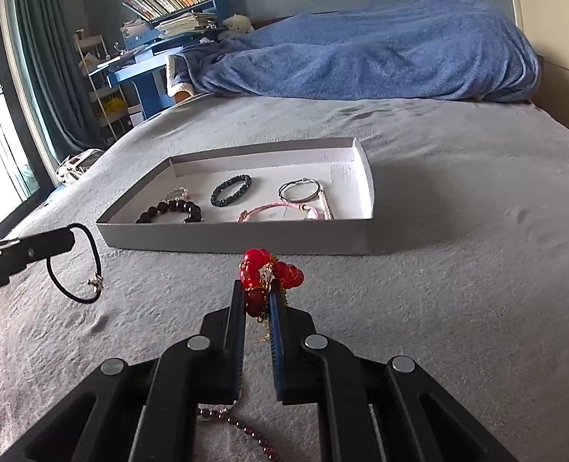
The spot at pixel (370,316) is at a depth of 0.181 meters.
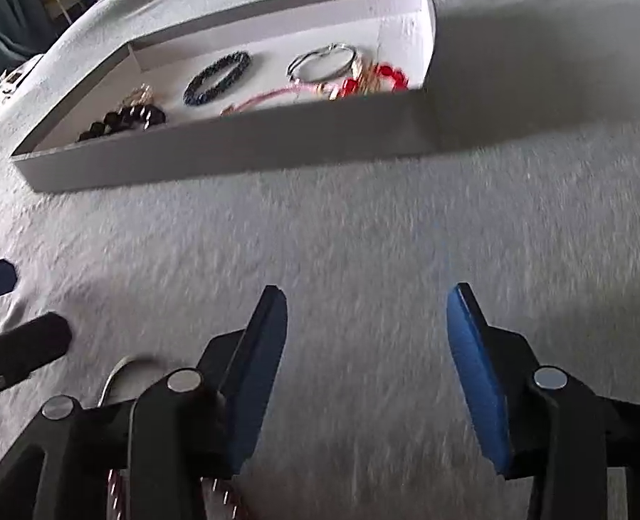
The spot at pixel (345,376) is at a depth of 0.141 meters.
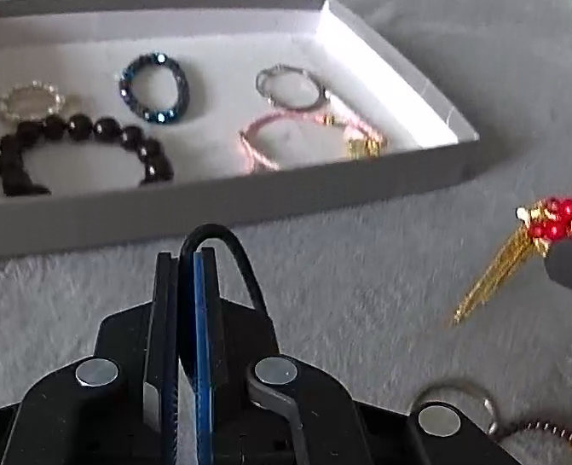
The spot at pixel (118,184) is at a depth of 0.250 meters.
